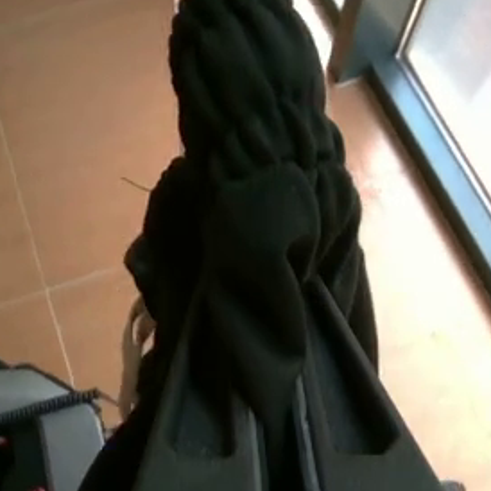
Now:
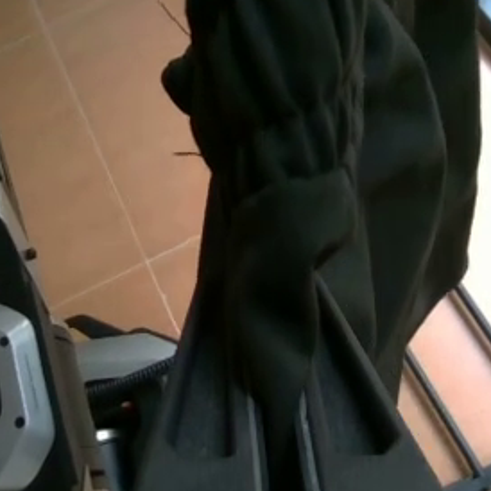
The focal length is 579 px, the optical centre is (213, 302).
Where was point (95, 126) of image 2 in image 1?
[13, 144]
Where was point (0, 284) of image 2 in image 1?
out of view
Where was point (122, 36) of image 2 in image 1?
[53, 58]
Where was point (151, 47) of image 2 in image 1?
[81, 75]
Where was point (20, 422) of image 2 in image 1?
out of view
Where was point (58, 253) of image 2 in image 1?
out of view
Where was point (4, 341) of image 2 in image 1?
out of view
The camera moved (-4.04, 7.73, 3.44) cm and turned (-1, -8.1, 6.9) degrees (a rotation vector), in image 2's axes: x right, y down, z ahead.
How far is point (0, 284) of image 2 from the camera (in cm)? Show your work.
Same point in image 1: out of view, so can't triangulate
Depth by eye ~ 45.0 cm
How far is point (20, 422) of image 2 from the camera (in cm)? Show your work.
Same point in image 1: out of view, so can't triangulate
Depth by eye ~ 39.9 cm
